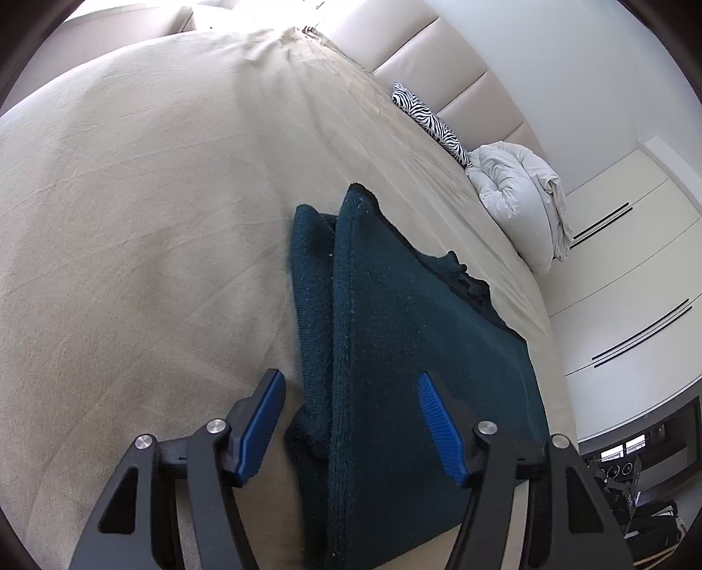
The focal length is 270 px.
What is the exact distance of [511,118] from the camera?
1210 mm

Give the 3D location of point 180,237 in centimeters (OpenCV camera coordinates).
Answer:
(-8.5, -3.3, 11.3)

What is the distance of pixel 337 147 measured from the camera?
0.932 ft

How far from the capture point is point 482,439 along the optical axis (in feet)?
0.219

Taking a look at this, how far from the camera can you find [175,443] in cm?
6.3

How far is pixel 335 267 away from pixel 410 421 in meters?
0.105

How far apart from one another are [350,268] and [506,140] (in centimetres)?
190.3

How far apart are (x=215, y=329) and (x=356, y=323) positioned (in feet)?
0.250

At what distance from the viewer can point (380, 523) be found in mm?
108

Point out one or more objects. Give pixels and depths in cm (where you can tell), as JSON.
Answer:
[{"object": "beige bed sheet", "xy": [132, 219], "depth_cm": 9.5}, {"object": "bundled white duvet", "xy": [522, 197], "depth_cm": 92.9}, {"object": "zebra-print pillow", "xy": [432, 123], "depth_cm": 110.1}, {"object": "padded headboard", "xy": [439, 57]}, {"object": "dark teal knitted garment", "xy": [408, 351], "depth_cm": 17.3}]

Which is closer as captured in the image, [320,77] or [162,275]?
[162,275]

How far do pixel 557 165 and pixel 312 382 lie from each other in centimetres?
255.9

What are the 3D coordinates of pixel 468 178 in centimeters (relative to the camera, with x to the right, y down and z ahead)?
(63.1, -66.9, 122.9)

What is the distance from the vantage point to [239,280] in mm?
128

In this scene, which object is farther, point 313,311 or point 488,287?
point 488,287

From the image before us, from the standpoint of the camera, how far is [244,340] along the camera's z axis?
116 mm

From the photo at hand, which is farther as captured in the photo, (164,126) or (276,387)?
(164,126)

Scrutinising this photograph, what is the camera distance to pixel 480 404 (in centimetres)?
22.4
